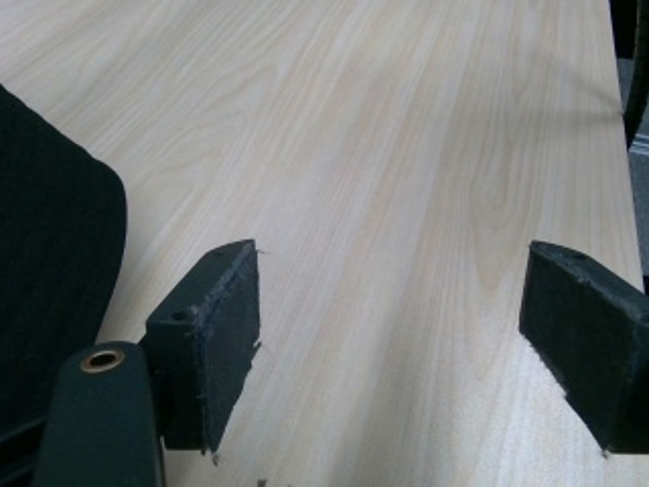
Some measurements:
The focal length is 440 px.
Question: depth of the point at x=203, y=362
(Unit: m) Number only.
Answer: 0.072

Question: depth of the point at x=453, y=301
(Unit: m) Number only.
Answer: 0.191

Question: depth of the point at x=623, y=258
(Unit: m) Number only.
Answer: 0.201

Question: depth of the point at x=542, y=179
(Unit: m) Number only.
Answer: 0.236

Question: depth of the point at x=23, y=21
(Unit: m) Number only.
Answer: 0.366

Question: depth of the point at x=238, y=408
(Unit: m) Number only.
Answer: 0.166

